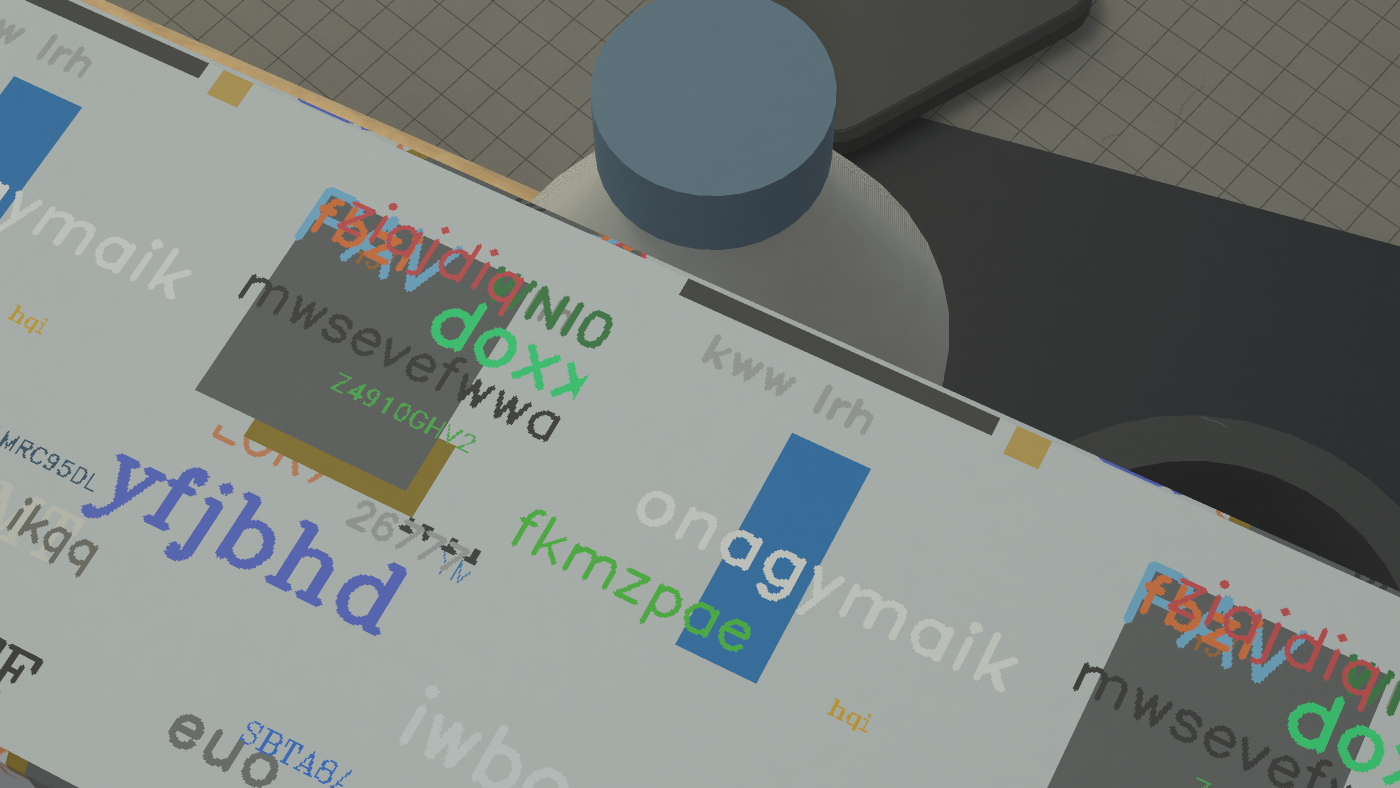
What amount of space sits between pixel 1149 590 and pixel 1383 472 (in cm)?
33.5

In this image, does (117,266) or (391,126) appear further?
(391,126)

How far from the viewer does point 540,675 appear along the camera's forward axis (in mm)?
185

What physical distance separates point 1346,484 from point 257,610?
0.33 m

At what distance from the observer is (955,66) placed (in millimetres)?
540

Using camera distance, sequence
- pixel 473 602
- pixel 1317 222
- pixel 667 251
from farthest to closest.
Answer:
pixel 1317 222
pixel 667 251
pixel 473 602

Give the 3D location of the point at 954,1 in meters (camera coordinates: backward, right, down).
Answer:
(-0.548, 0.054, -0.084)

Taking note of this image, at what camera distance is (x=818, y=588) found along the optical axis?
0.616ft

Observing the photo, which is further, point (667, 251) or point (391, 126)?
point (391, 126)

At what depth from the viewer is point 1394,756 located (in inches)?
7.16

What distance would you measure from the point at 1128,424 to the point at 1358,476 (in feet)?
0.14

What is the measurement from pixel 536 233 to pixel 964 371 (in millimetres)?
323

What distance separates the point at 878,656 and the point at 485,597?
29 millimetres

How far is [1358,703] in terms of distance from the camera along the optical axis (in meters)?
0.18

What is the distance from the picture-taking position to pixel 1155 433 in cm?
48.4

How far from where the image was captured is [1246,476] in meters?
0.48

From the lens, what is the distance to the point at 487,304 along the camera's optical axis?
7.82 inches

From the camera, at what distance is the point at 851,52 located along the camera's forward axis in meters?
0.54

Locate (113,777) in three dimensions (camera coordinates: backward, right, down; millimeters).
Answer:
(-182, -42, 27)

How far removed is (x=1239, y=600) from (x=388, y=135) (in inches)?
13.79

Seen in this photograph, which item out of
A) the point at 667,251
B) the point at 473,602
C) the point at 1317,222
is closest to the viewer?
the point at 473,602

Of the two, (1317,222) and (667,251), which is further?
(1317,222)

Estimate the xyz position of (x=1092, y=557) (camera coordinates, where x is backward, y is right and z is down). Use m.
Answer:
(-0.189, 0.029, 0.012)
